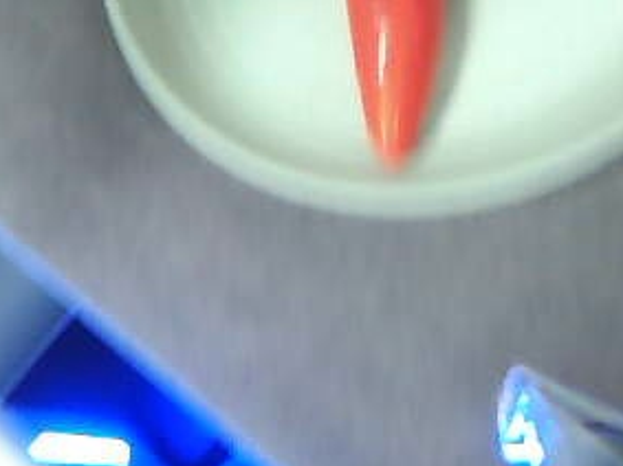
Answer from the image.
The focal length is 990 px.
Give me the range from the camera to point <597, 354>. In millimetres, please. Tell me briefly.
Maybe 288 mm.
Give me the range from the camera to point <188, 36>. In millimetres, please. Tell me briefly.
Maybe 314 mm.
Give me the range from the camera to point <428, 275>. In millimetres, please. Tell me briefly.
Maybe 300 mm.
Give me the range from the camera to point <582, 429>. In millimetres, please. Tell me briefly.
Maybe 90 mm.
